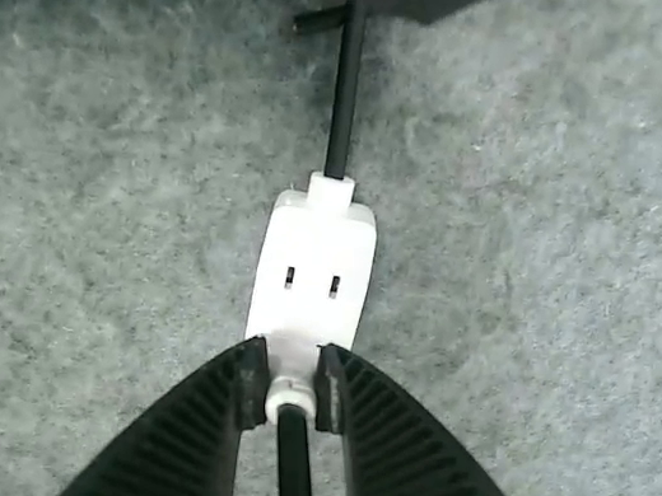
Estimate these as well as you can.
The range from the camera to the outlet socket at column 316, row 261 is 5.8 in.
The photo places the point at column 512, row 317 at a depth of 7.2 in.
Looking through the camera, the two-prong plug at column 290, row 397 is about 4.6 in away.
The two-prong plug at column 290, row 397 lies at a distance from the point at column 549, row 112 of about 4.0 in.
